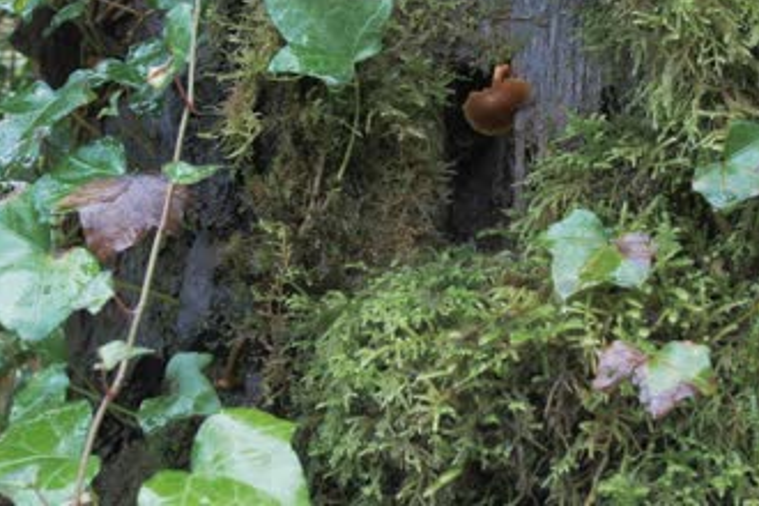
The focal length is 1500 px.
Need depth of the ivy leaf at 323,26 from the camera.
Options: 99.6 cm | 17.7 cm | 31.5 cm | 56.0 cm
56.0 cm
